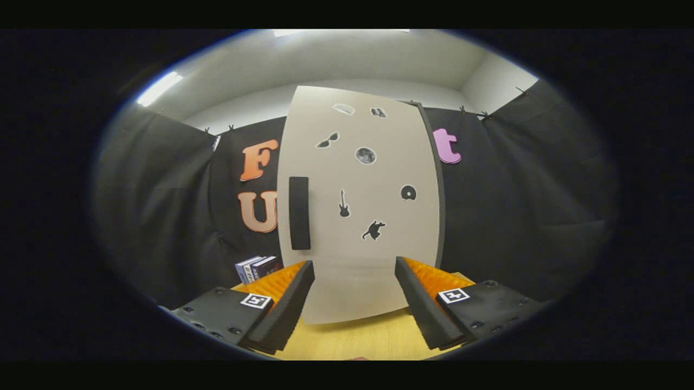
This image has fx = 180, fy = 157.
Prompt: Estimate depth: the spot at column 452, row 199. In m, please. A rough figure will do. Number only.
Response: 0.90

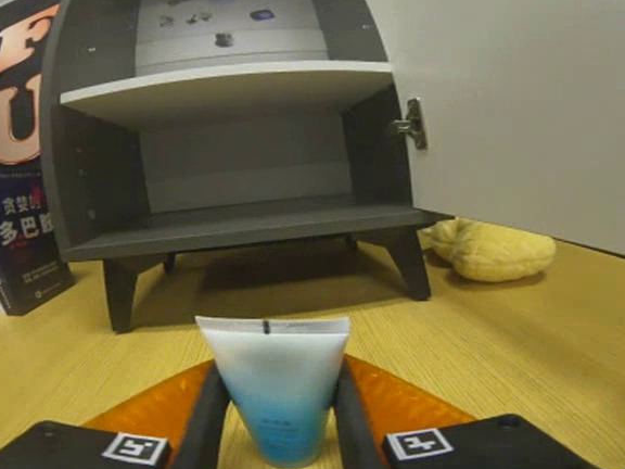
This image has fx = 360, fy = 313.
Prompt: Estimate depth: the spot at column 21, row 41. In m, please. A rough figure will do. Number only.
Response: 0.62

